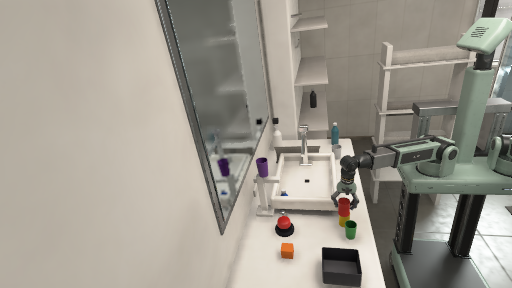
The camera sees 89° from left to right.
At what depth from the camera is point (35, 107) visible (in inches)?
15.37

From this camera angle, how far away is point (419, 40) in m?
3.158

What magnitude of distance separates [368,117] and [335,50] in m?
1.072

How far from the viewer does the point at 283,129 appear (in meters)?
2.267

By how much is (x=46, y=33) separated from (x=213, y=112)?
24.42 inches

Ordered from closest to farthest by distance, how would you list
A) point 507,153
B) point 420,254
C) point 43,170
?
point 43,170, point 507,153, point 420,254

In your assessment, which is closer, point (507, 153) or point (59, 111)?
point (59, 111)

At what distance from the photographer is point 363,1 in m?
3.079

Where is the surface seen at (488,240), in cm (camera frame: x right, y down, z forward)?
(191.5, 79.5, 215.1)

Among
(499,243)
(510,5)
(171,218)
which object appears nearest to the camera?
(171,218)

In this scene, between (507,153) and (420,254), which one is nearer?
(507,153)

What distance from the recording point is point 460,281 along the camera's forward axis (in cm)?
163.1

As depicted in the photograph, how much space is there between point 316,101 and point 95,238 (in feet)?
7.857

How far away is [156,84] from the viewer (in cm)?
68.2

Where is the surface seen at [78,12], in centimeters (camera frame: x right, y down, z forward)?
(-31.6, -23.4, 46.5)

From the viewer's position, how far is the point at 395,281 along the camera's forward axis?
1862 millimetres

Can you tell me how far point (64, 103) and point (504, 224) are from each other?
3.169m

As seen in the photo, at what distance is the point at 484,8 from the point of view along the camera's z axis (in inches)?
101.88

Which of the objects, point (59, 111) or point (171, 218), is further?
point (171, 218)

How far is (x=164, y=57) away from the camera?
0.720 meters

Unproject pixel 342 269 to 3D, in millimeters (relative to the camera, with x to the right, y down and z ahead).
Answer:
(369, 535, 1114)

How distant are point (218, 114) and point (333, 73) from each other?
288.8cm

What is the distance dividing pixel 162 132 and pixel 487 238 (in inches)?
108.11
